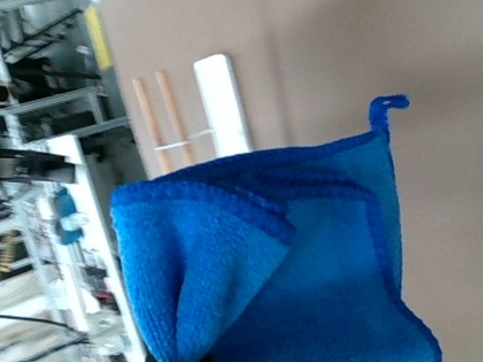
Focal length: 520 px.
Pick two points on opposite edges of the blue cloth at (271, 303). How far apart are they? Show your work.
Real size ≈ 8.2 cm
Edge pixels: (137, 321), (399, 287)
Apparent size = √((399 − 137)² + (321 − 287)²) = 264 px
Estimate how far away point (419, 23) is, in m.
0.500
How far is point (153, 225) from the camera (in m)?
0.143
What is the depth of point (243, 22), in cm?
77.0
